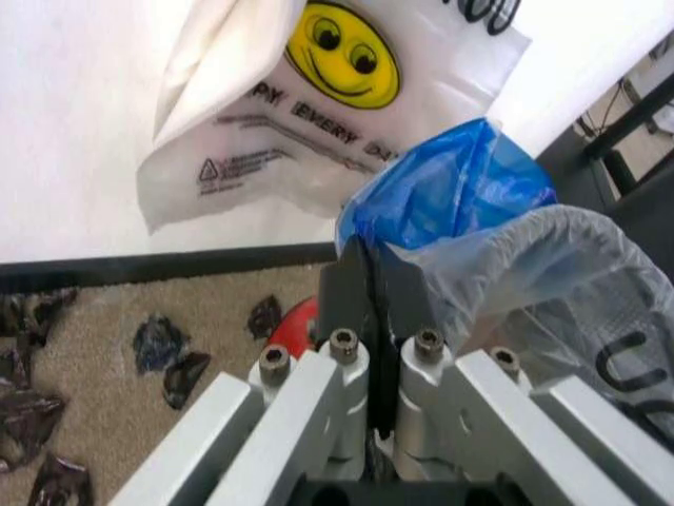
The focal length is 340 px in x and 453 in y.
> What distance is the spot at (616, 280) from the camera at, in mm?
184 mm, roughly.
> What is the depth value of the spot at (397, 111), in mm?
Estimated at 334 mm.
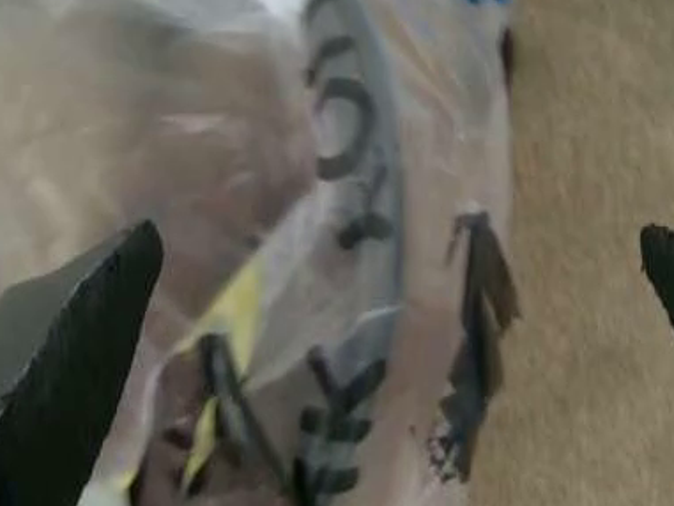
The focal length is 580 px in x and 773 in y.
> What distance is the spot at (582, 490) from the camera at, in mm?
374 mm, roughly.
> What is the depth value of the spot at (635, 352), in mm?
Estimated at 394 mm.
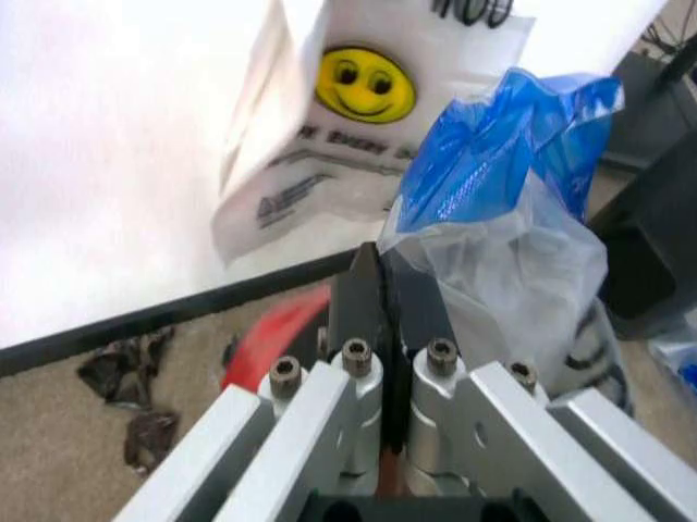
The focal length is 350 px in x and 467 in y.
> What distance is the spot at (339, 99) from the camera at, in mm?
366 mm, roughly.
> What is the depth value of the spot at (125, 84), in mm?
Estimated at 291 mm.
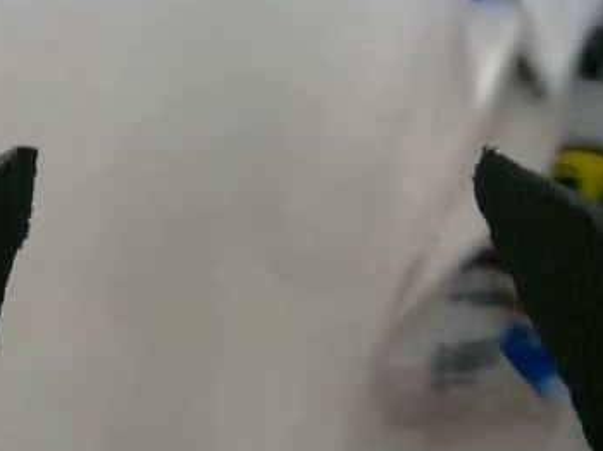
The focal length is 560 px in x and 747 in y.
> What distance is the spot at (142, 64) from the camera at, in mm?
403 mm, roughly.
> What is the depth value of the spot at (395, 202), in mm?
Estimated at 478 mm.
